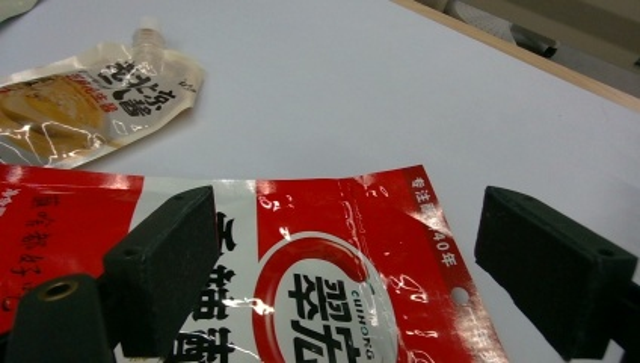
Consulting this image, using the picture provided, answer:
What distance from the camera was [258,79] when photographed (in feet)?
0.832

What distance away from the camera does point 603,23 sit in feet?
3.438

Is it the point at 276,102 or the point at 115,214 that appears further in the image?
the point at 276,102

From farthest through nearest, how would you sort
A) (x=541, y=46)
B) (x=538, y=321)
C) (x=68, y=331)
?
(x=541, y=46)
(x=538, y=321)
(x=68, y=331)

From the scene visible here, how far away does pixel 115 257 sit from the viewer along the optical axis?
0.203 ft

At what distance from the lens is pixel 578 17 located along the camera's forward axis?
107.2 centimetres

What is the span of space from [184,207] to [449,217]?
0.160 meters

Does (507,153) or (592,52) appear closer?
(507,153)

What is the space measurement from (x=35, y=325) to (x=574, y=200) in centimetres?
27.9

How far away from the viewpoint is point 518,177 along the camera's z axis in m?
0.228

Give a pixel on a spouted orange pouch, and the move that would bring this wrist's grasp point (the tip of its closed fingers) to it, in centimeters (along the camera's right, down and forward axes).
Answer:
(83, 106), offset (-14.3, -4.9, 7.3)

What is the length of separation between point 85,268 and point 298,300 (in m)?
0.086

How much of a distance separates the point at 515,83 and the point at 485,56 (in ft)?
0.153

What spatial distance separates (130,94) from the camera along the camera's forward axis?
0.682 feet

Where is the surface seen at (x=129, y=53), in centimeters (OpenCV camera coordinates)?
(-13.8, -9.2, 23.5)

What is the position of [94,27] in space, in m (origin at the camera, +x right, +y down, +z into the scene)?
(-0.183, -0.124, 0.265)

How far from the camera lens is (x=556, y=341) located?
7.3 cm

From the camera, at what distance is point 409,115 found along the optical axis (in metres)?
0.253
